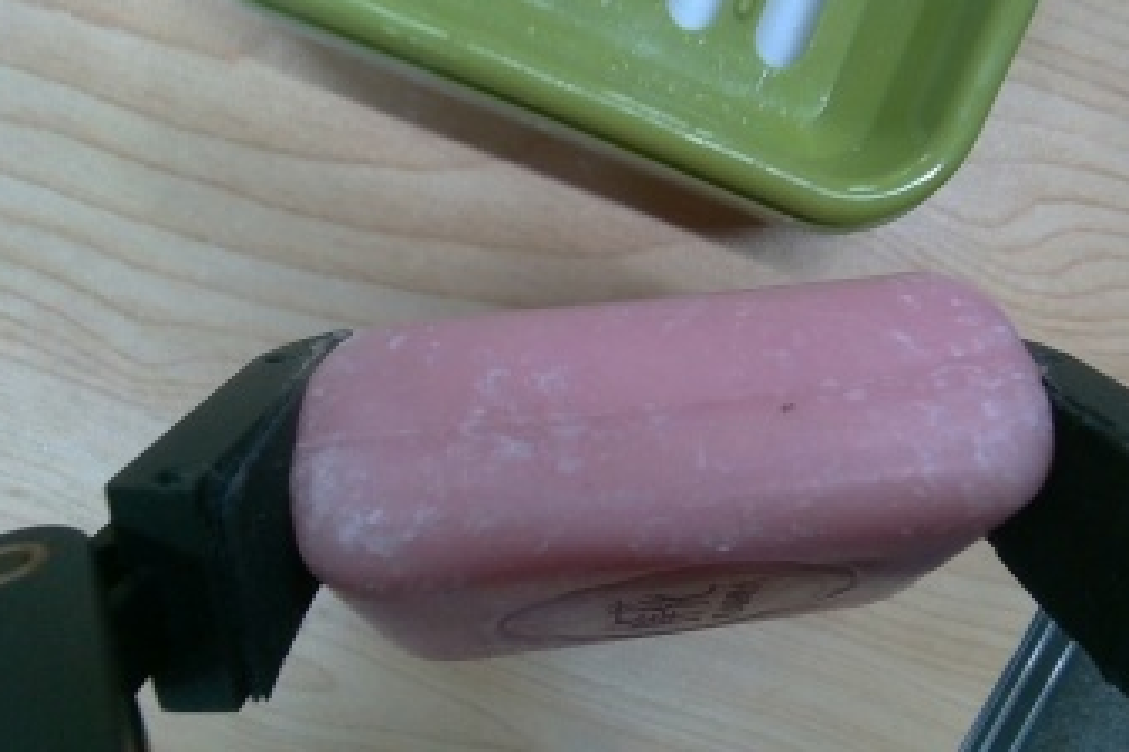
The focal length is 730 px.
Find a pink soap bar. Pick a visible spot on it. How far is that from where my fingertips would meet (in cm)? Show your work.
Where the fingertips would meet: pixel (671, 391), depth ≈ 11.2 cm
Pink soap bar: pixel (666, 464), depth ≈ 6.5 cm
Ahead = object depth - fingertip depth = 6.5 - 11.2 = -4.7 cm
Right of the fingertips ≈ -0.4 cm
Down from the fingertips ≈ 0.4 cm
Total distance = √(ahead² + right² + down²) = √((-4.7)² + (-0.4)² + 0.4²) = 4.7 cm
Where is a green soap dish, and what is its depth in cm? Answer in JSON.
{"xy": [781, 68], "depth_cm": 13.4}
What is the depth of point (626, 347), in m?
0.070
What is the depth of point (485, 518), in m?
0.065
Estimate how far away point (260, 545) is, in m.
0.067
